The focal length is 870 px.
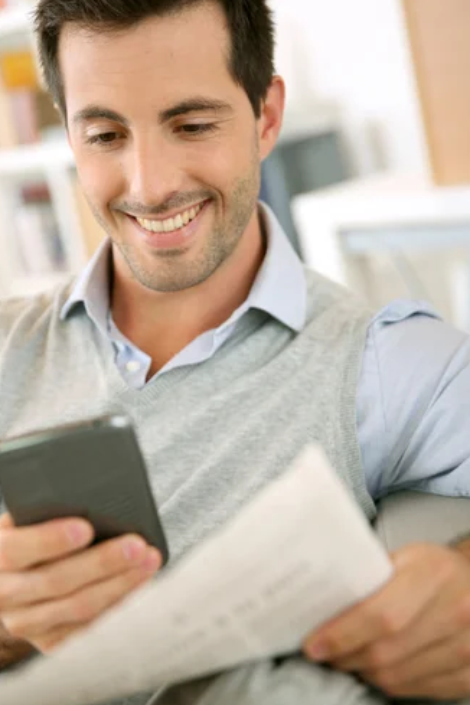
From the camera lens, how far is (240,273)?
1.09 m

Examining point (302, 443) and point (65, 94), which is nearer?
point (302, 443)

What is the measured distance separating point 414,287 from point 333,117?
2.20 feet

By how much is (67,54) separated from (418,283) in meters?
1.39

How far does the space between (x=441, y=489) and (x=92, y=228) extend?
6.67 feet

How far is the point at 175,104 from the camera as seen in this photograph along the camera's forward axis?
38.2 inches

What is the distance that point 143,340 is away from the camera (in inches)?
42.3

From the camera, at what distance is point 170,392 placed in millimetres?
961

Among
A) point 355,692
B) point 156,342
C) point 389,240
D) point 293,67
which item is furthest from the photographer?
point 293,67

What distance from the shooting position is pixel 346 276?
68.2 inches

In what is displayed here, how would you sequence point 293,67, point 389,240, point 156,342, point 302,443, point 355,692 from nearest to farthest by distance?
point 355,692
point 302,443
point 156,342
point 389,240
point 293,67

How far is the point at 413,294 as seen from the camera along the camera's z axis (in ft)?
6.98

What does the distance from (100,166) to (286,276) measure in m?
0.26

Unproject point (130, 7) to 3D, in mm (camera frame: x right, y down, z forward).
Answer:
(-115, -380, 962)

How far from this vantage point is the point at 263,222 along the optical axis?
115 cm

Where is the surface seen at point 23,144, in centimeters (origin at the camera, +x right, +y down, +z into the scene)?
(-70, -69, 290)

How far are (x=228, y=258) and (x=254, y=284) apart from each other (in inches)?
3.2

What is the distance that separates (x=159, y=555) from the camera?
615 millimetres

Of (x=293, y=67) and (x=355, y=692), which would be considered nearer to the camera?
(x=355, y=692)

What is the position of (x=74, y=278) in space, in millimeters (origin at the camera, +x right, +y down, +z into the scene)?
(-215, -99, 1166)

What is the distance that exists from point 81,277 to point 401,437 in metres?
0.46

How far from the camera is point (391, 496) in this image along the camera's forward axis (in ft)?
2.89

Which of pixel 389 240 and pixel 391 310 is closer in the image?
pixel 391 310
